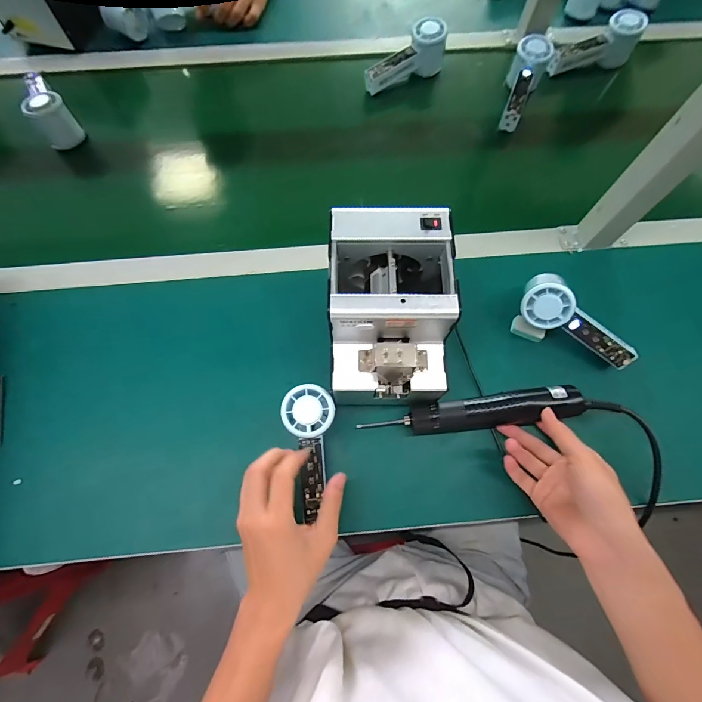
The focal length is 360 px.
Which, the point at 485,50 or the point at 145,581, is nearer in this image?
the point at 485,50

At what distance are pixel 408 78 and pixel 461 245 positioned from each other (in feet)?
1.155

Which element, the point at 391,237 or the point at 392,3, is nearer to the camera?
the point at 391,237

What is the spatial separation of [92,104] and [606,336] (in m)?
0.966

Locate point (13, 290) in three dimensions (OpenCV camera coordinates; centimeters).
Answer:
(-47.2, -8.4, 51.2)

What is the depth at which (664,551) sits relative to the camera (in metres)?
1.121

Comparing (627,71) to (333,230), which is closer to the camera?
(333,230)

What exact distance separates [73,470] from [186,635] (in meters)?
0.848

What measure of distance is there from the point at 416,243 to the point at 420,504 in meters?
0.299

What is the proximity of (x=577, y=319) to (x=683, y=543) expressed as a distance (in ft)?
3.831

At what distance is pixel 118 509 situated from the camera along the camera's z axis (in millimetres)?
483

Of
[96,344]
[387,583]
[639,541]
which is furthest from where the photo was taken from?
[96,344]

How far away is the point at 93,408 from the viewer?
0.503 meters

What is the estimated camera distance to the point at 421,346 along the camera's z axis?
39.5 cm

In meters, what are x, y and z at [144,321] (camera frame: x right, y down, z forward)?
(-0.319, -0.044, 0.563)

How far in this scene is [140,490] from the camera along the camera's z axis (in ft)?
1.662

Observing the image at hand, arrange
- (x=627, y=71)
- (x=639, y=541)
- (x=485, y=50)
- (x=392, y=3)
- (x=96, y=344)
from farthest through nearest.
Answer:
(x=627, y=71)
(x=392, y=3)
(x=485, y=50)
(x=96, y=344)
(x=639, y=541)

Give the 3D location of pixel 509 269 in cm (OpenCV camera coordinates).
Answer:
(25.7, -13.1, 59.2)

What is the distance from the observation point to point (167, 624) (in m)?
0.993

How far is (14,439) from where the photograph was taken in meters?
0.442

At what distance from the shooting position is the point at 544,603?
54.3 cm

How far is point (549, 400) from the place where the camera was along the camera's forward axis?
1.345 ft

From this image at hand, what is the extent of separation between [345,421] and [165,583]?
98.8cm
